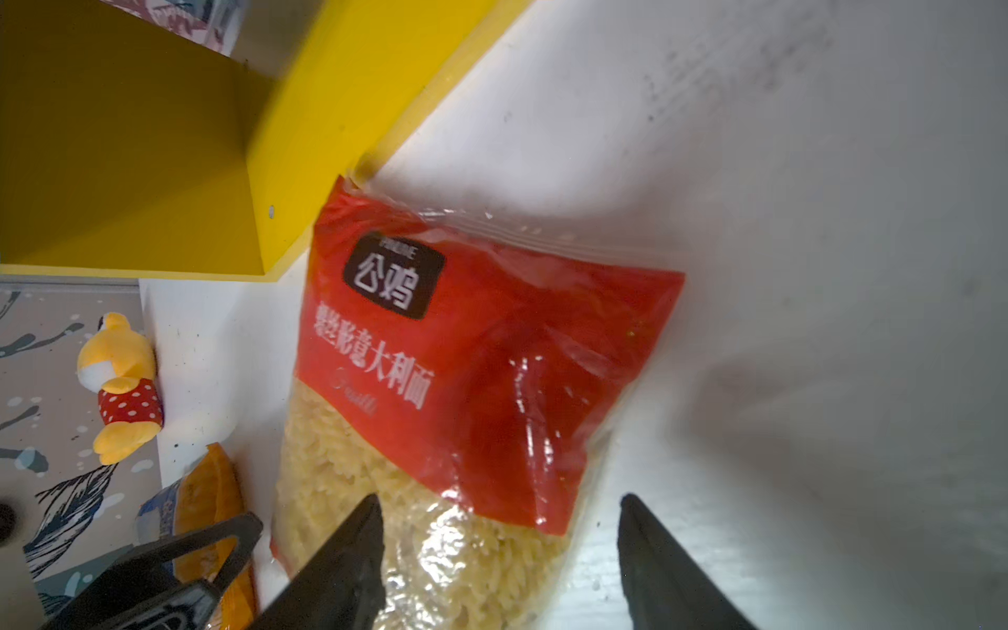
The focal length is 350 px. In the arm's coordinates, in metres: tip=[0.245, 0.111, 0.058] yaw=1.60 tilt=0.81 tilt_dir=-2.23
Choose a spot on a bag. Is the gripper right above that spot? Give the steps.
Bag: pixel (474, 348)
Where the gripper would land: (536, 485)
Gap right in the picture: about -0.019 m
Gap up in the picture: about 0.039 m
Picture right, in the arm's axes = (cos(yaw), sin(yaw)) = (cos(1.60), sin(1.60)) = (-0.029, 1.000)
Picture up, in the arm's axes = (-sin(yaw), cos(yaw)) = (-1.000, -0.029)
Move = gap right * picture right + gap up * picture up = -0.019 * (-0.029, 1.000) + 0.039 * (-1.000, -0.029) = (-0.038, -0.020) m
New position = tip + move = (0.245, 0.111) + (-0.038, -0.020) = (0.207, 0.091) m
Distance to move = sqrt((-0.038)^2 + (-0.020)^2) = 0.043 m
Lined up (within 0.02 m)? 0.043 >= 0.02, so no
